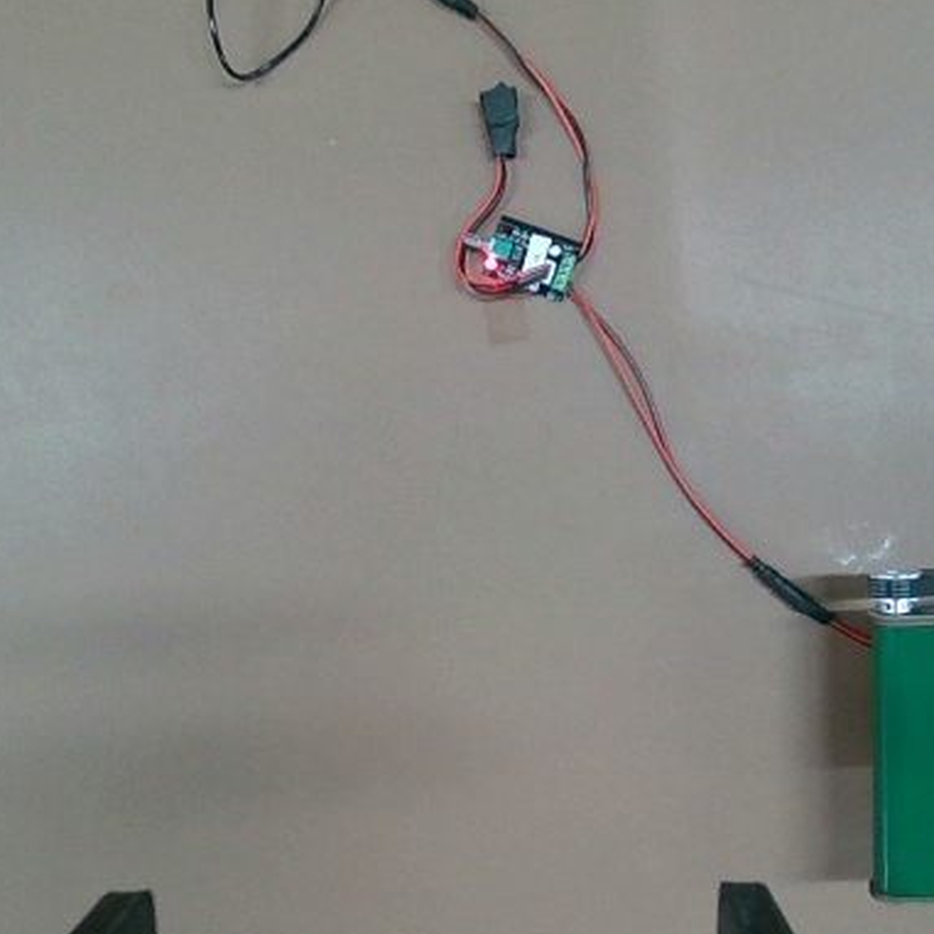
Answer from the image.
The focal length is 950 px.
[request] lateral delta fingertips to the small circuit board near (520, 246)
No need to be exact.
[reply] Roughly 0.02 metres to the right for the small circuit board near (520, 246).
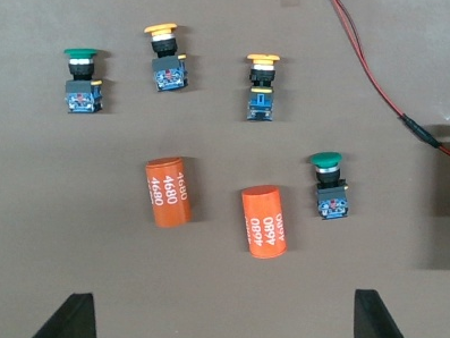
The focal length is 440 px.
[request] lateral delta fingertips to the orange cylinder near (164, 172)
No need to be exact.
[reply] Roughly 0.10 metres to the left for the orange cylinder near (164, 172).
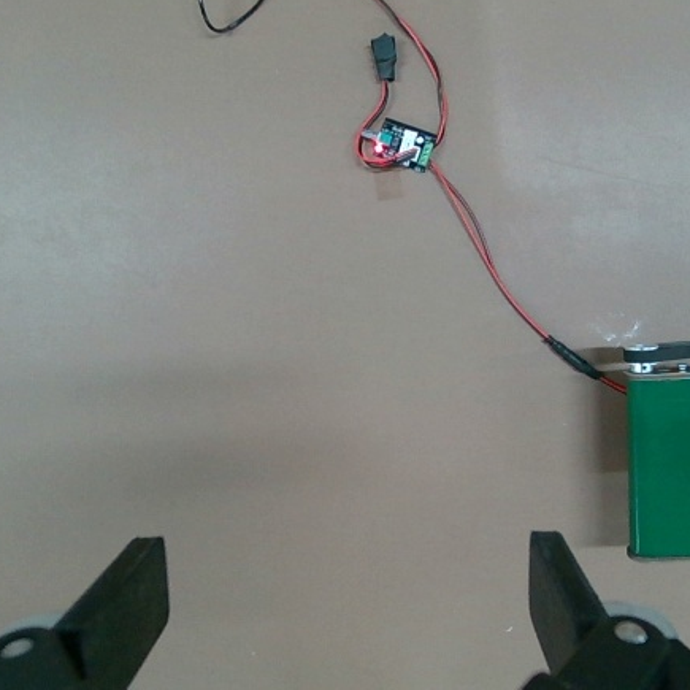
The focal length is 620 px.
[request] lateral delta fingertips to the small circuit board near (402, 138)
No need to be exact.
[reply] Roughly 0.02 metres to the right for the small circuit board near (402, 138).
